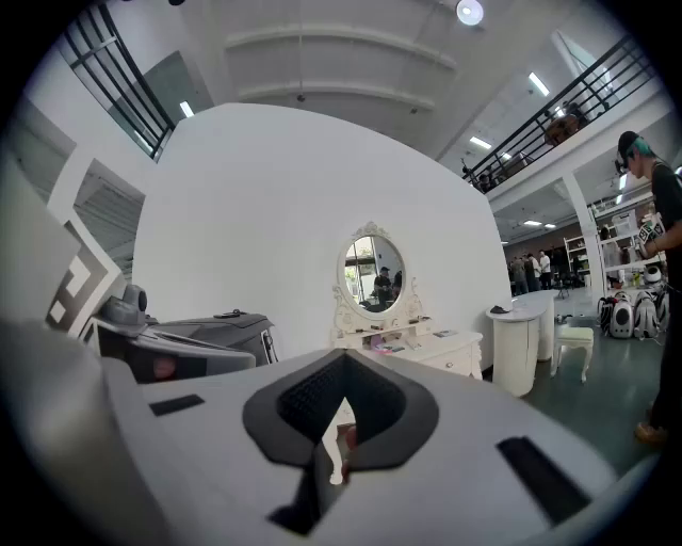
Let me know the depth of the table seen at (435,343). (in cm)
79.9 centimetres, roughly.
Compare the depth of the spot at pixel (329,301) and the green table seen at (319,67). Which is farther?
This photo doesn't show any green table.
